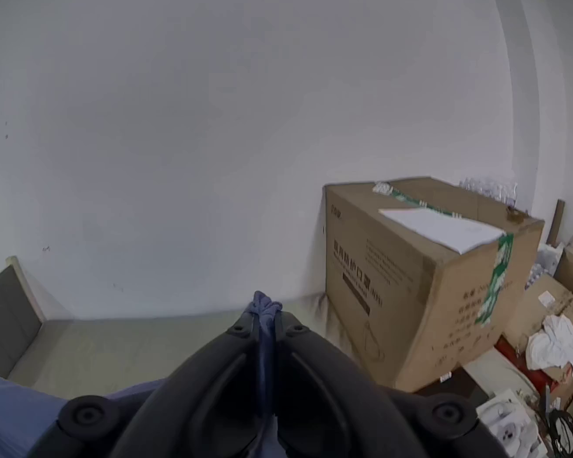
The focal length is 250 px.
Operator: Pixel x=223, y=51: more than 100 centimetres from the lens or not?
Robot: no
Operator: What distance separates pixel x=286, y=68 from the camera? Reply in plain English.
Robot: I'd say 75 centimetres.
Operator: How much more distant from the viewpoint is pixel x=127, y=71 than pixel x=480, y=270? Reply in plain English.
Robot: Looks like 17 centimetres.
